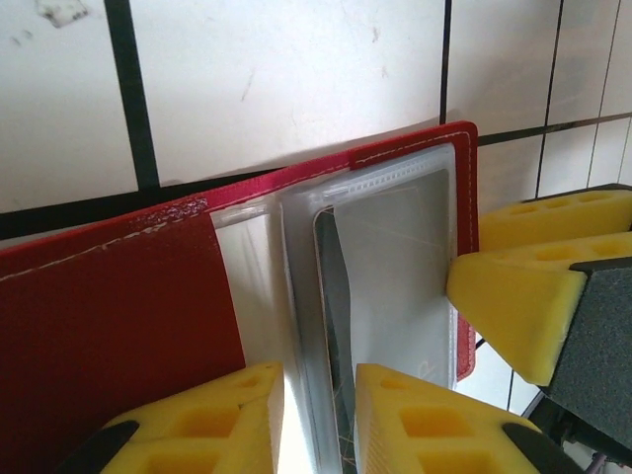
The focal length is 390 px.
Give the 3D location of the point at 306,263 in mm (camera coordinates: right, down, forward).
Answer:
(-2, 5, 90)

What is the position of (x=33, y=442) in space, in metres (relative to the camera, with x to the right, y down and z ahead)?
(-0.046, 0.033, 0.063)

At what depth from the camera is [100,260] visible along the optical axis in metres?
0.064

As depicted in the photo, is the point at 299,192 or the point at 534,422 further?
the point at 534,422

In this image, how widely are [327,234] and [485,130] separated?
3.92 inches

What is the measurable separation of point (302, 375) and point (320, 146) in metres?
0.059

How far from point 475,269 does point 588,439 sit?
0.956 ft

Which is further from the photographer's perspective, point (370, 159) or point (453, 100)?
point (453, 100)

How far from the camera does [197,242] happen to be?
7.5cm

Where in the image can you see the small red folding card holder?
[119,296]

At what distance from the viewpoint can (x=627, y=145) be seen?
33.6 centimetres

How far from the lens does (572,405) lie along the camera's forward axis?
3.95 inches

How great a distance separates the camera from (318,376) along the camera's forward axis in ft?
0.330

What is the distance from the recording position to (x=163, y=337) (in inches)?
2.90

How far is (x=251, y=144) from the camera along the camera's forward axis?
83 millimetres

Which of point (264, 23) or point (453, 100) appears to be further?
point (453, 100)

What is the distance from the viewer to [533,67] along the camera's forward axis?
173 millimetres

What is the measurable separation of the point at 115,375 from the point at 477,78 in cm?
14.6
